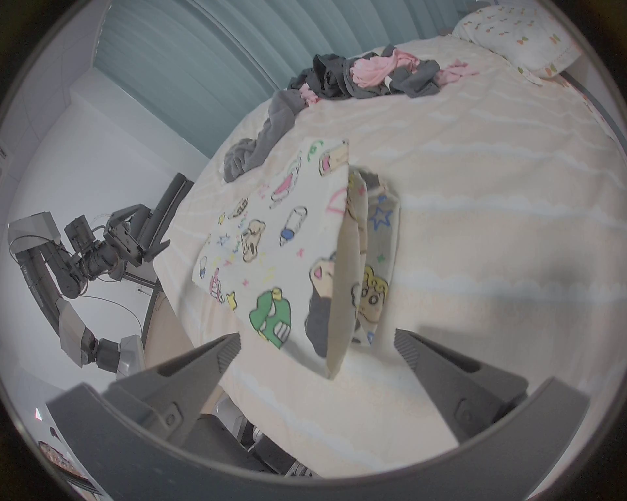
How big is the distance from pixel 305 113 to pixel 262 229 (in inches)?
17.60

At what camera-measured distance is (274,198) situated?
170 mm

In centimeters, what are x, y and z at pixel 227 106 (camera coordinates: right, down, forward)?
(-88.2, -147.3, 128.0)

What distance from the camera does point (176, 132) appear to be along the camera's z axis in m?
1.611

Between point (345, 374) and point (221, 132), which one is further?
point (221, 132)

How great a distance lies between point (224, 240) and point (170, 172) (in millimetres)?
2574

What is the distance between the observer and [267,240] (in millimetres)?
151

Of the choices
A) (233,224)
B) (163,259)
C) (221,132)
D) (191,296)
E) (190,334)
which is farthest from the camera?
(221,132)

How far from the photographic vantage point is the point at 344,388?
0.112 metres

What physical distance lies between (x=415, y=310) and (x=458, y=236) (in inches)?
2.75

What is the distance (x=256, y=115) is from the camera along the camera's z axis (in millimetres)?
855

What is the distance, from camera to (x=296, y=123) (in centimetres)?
40.0

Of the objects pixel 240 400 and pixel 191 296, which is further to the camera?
pixel 191 296

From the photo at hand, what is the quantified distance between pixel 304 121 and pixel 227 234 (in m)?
0.362

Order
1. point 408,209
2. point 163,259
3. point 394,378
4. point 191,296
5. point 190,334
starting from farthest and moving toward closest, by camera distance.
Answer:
point 163,259
point 191,296
point 190,334
point 408,209
point 394,378

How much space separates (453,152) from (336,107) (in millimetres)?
309

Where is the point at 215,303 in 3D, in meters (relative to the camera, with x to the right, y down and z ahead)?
(-0.162, 0.086, 0.248)

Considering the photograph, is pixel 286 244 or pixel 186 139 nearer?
pixel 286 244

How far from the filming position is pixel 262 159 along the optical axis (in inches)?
14.99

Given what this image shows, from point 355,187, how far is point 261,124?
29.95 inches

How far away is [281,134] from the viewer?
379 millimetres

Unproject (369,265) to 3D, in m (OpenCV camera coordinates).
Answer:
(0.050, 0.013, 0.144)

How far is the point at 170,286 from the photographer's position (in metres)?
0.427
